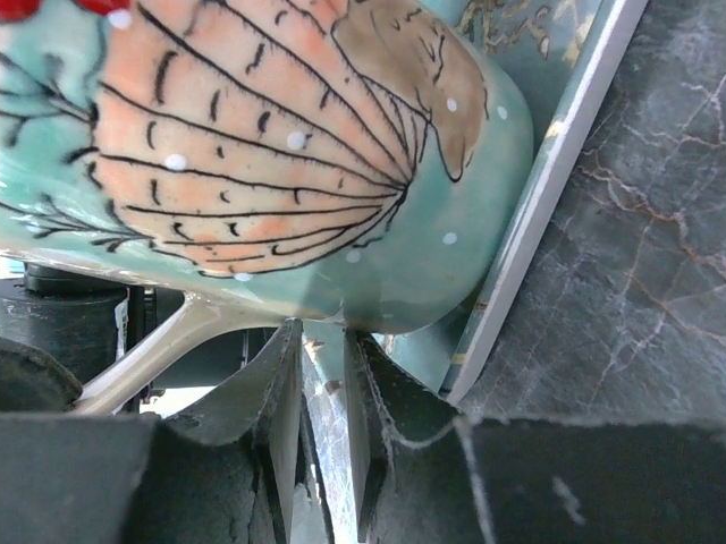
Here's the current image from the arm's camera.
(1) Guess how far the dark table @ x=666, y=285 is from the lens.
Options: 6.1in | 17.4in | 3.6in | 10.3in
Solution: 3.6in
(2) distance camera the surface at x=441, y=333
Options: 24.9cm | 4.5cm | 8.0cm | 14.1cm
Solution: 14.1cm
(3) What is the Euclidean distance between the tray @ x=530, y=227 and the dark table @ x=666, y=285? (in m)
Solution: 0.026m
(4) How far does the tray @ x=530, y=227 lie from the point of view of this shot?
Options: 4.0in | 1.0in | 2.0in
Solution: 4.0in
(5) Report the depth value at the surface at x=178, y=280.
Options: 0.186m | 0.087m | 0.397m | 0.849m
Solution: 0.087m
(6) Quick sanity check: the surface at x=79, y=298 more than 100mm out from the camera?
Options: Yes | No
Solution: Yes
